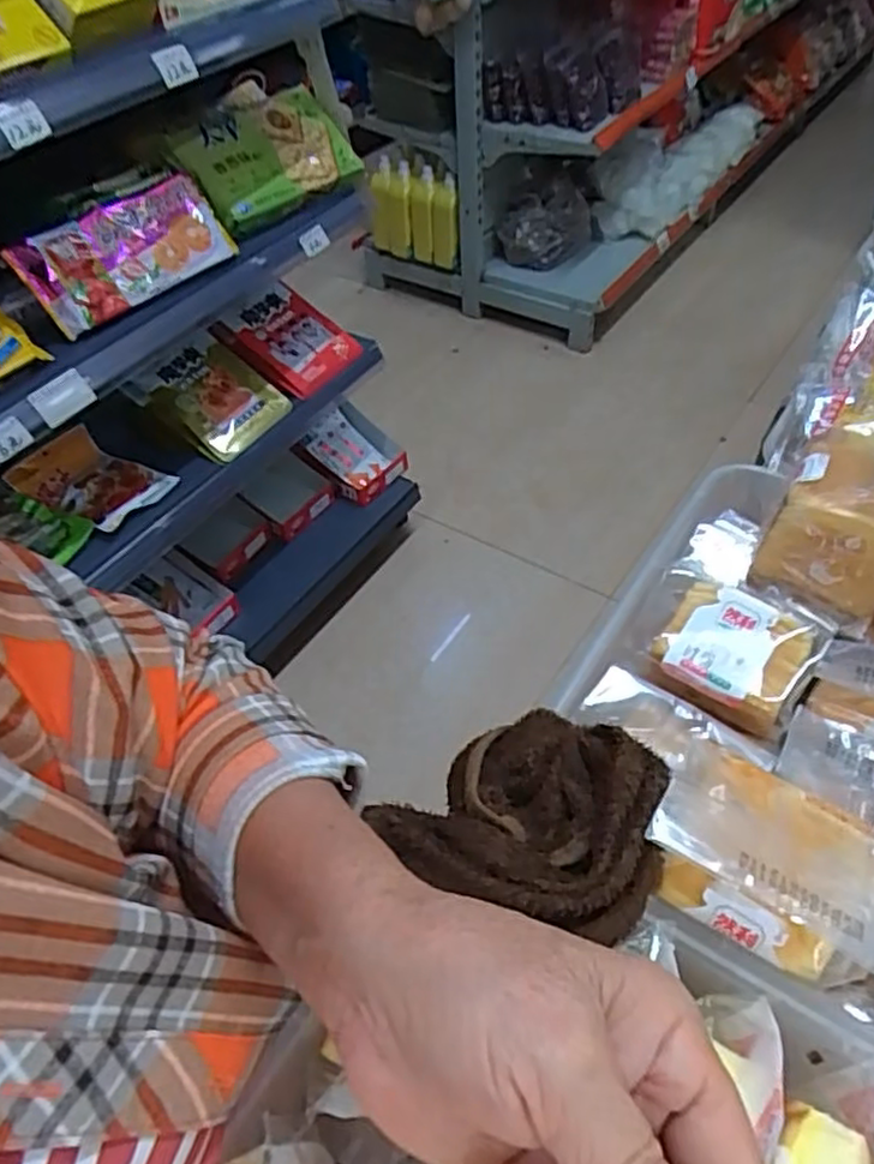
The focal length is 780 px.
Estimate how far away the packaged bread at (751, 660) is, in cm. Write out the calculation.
Edges: (669, 615), (804, 691)
Real span ~ 8.0 cm
Apparent span = sqrt((804 - 669)**2 + (691 - 615)**2) = 155 px
Distance from the camera = focal length * real span / apparent span = 780 * 8.0 / 155 = 40.3 cm
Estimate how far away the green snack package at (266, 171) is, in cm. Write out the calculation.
Edges: (199, 189), (331, 117)
Real span ~ 15.5 cm
Apparent span = sqrt((331 - 199)**2 + (189 - 117)**2) = 150 px
Distance from the camera = focal length * real span / apparent span = 780 * 15.5 / 150 = 80.6 cm
